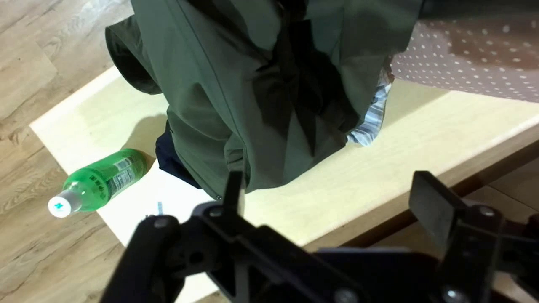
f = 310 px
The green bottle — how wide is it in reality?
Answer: I'd say 2.5in.
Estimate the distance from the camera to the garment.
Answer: Approximately 11.6in.
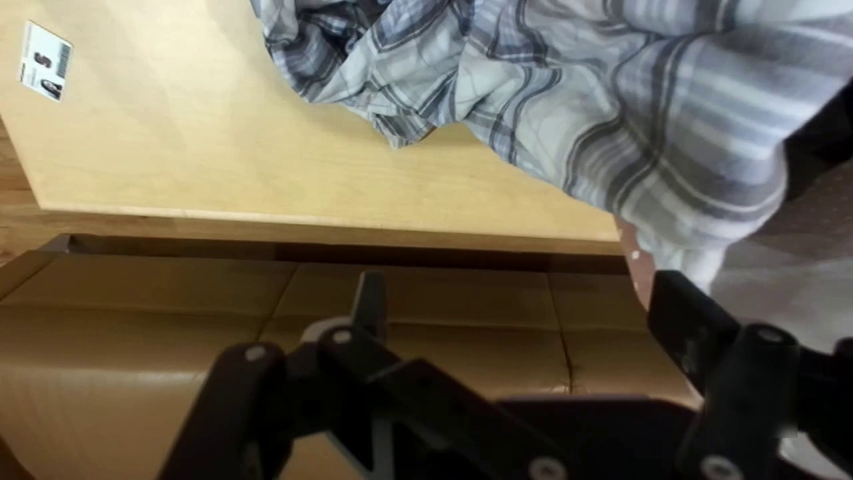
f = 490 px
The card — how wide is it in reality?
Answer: I'd say 2.3in.
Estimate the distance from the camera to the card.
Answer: Approximately 24.0in.
